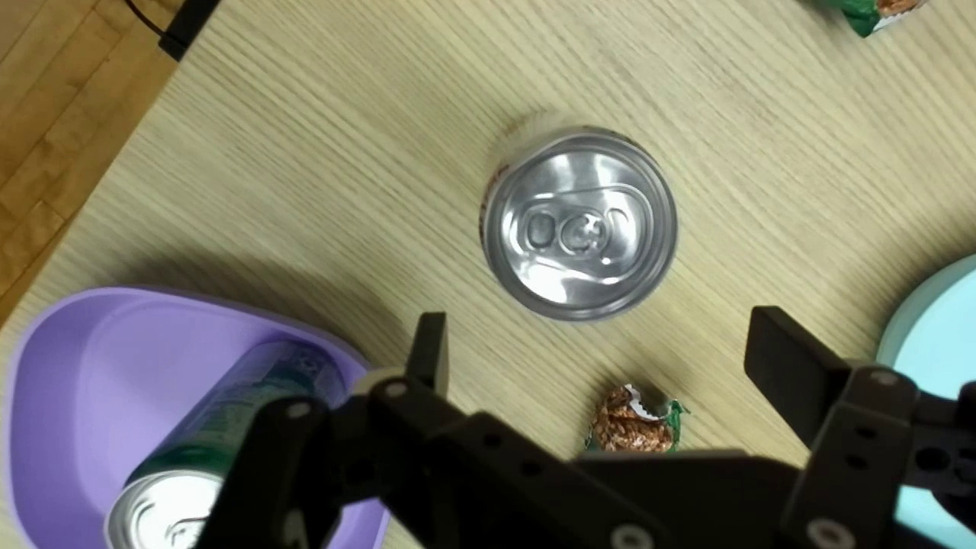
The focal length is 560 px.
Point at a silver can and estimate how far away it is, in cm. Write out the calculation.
Location: (577, 229)
Edge pixels: (481, 209), (676, 237)
Size in the image = √((676 − 481)² + (237 − 209)²) = 197 px
Actual size ≈ 5.6 cm
Depth = focal length × actual size ÷ size in the image = 560 × 5.6 ÷ 197 = 15.9 cm
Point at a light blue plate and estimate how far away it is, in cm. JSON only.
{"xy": [926, 348], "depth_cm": 27.0}
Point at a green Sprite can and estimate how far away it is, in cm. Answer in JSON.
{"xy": [286, 368], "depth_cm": 24.2}
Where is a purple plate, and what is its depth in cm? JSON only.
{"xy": [123, 353], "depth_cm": 27.9}
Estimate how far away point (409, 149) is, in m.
0.250
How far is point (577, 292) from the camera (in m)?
0.161
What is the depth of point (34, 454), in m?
0.284
